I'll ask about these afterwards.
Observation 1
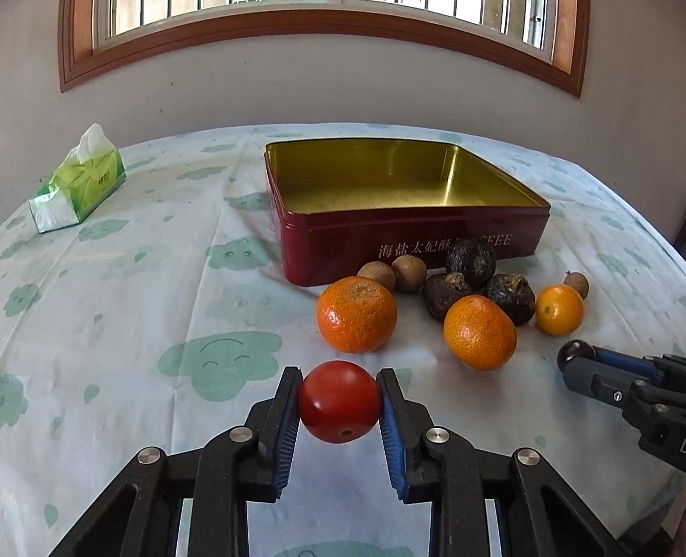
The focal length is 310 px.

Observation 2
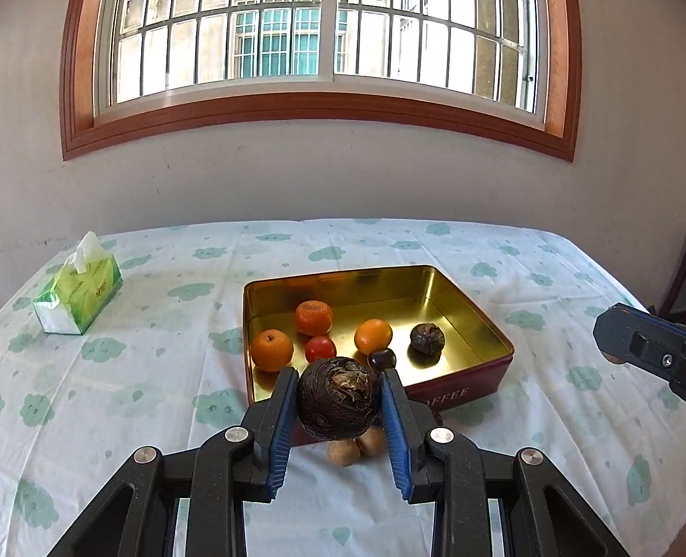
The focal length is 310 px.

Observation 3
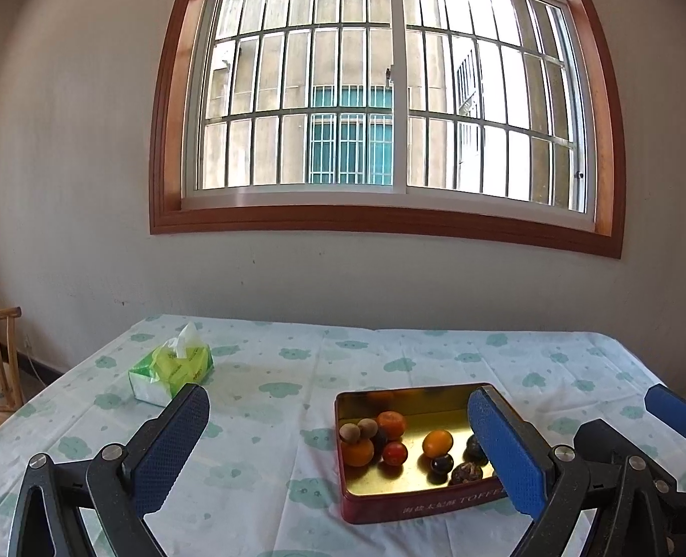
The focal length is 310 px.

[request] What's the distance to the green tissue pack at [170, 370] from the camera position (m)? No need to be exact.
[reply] around 0.40 meters
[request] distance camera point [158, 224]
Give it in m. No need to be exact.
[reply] around 0.83 meters
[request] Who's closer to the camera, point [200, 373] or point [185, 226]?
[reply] point [200, 373]
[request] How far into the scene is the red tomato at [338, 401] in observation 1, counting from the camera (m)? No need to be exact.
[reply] around 0.10 meters
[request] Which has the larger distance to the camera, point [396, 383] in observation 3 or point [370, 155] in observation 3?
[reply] point [370, 155] in observation 3
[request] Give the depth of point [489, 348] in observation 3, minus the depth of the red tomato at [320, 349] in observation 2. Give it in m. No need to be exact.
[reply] 0.34 meters
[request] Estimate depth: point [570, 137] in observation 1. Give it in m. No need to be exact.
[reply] around 0.74 meters
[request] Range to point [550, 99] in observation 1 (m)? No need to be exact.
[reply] around 0.66 meters
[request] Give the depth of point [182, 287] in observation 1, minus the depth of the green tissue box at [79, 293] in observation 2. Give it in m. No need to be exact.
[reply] -0.10 meters
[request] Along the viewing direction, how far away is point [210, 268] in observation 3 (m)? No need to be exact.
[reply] around 0.86 meters
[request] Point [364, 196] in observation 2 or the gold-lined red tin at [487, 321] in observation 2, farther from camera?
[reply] point [364, 196] in observation 2
